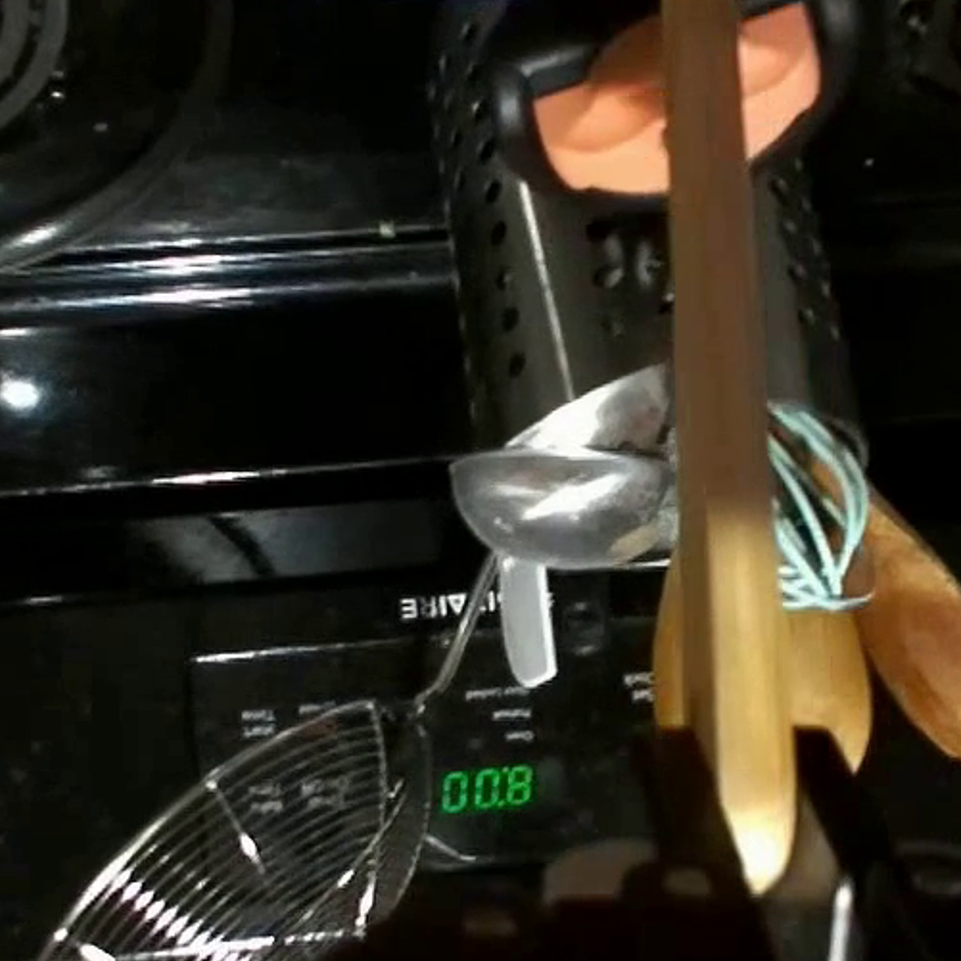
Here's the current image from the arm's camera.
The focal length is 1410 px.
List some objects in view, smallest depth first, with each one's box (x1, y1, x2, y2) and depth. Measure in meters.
metal ladle: [451, 363, 675, 689], 0.341 m
light blue whisk: [771, 403, 873, 612], 0.363 m
wooden spoon: [652, 566, 873, 769], 0.381 m

